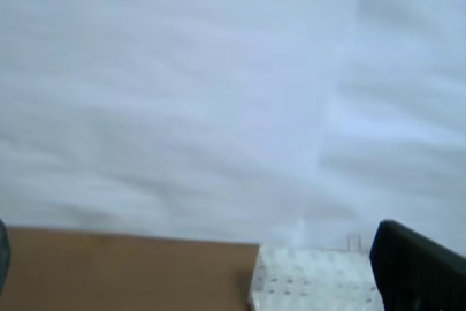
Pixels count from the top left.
Question: What planar nudge makes the fingers point straight at the rack at (316, 279) (inches)? Spell it out.
Answer: right: six inches and down: thirteen inches

Question: how far is the rack at (316, 279) in front of gripper along the direction its pointing
In inches, please. Spell it out.
Answer: ten inches

